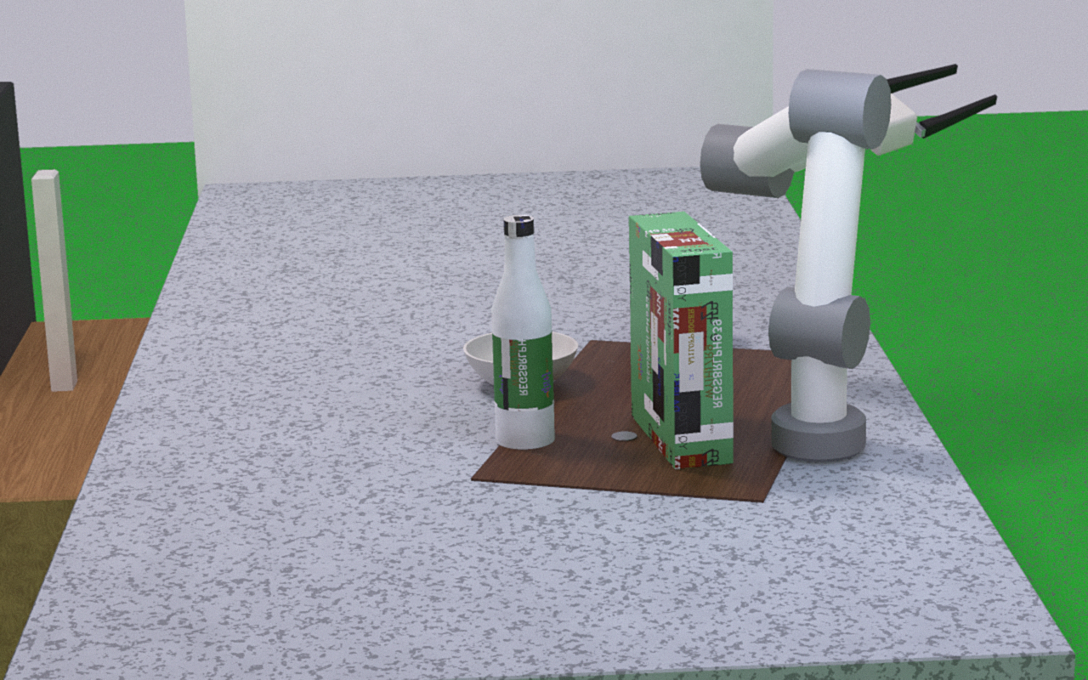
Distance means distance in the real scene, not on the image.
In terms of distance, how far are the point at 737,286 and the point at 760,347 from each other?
0.257 meters

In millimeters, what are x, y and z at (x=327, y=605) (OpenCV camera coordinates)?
(-184, 226, 1961)

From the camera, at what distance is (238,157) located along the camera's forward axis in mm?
3478

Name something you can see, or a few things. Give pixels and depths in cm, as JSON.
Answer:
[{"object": "box", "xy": [682, 338], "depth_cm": 220.9}, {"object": "bottle", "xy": [522, 345], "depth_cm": 228.3}]

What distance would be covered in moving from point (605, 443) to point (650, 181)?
1159mm

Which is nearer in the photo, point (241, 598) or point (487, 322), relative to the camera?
point (241, 598)

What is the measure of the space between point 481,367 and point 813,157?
455 mm

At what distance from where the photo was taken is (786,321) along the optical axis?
2.241 m

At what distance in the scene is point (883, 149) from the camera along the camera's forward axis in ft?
8.113

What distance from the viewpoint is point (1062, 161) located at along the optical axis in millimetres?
6330

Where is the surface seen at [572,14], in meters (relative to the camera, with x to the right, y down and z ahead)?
(0.043, -0.485, 3.439)

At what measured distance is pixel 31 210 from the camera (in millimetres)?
6090

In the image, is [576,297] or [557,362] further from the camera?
[576,297]

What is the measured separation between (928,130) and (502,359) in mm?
550

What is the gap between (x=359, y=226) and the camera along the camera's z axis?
10.544ft

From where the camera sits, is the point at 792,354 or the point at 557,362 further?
the point at 557,362

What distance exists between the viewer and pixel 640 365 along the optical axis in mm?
2345

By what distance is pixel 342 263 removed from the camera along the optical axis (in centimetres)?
302.5
